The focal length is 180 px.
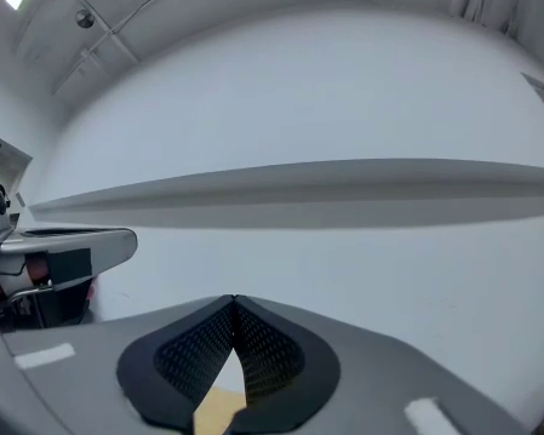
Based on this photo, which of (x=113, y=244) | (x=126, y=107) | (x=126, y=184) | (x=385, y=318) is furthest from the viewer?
(x=126, y=107)

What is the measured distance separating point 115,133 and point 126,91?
2.033ft

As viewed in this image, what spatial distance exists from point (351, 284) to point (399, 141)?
0.468m

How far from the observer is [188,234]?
28.21 inches

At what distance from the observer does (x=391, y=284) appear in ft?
1.784

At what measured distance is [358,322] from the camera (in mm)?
527

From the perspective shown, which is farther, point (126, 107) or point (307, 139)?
point (126, 107)

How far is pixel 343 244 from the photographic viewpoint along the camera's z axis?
608 millimetres

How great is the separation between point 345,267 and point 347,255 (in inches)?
1.56

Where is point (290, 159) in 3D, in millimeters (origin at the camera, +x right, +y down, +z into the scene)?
(58, -176, 548)

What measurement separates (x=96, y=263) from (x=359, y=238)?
66.1 cm

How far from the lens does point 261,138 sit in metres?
0.594

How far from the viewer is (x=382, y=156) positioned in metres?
0.499

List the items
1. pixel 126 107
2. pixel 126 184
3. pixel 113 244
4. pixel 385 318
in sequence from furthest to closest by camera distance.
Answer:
pixel 126 107 → pixel 126 184 → pixel 385 318 → pixel 113 244

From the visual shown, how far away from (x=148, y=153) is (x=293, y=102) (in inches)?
26.58

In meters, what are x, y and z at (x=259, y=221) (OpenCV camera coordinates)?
(-0.044, 0.014, 0.682)

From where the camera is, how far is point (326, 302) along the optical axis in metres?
0.563

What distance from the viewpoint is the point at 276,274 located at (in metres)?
0.614

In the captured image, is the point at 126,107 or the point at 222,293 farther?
the point at 126,107

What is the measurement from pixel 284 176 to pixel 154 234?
646mm

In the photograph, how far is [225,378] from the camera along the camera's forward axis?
1.717 ft

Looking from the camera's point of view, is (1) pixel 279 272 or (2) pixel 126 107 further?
(2) pixel 126 107

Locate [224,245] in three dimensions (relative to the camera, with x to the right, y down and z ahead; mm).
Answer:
(-178, 107, 675)
